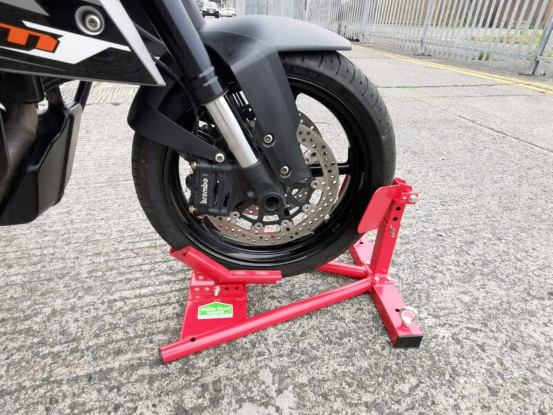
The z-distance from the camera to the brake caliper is 0.923 m.
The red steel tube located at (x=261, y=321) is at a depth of 0.992 m.
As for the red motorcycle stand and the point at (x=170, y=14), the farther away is the red motorcycle stand.
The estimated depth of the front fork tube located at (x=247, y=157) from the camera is 0.877 m.
